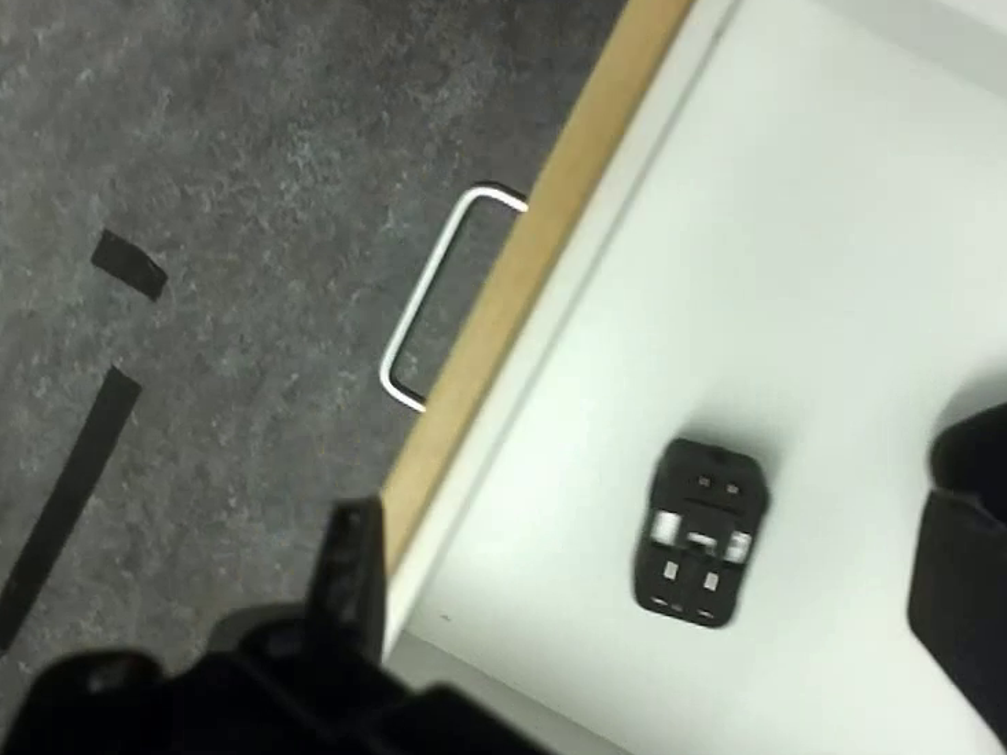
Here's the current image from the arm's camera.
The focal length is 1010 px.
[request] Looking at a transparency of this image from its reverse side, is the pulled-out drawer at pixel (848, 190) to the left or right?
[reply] left
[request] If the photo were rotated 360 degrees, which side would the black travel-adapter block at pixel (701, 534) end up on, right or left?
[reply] right
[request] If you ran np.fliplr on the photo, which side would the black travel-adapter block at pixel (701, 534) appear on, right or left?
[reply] left
